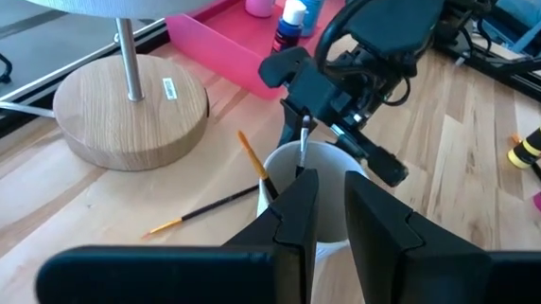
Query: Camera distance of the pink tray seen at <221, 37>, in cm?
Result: around 37.0 centimetres
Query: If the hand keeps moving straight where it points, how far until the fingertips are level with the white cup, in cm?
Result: around 12.8 centimetres
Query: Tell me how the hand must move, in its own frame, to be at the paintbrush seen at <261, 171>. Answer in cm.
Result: left 3.8 centimetres, down 3.2 centimetres, forward 7.8 centimetres
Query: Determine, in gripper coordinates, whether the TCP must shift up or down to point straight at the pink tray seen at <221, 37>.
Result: up
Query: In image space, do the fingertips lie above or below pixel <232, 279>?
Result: above
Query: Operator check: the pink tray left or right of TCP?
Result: left
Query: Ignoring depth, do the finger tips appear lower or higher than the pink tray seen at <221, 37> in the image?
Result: lower
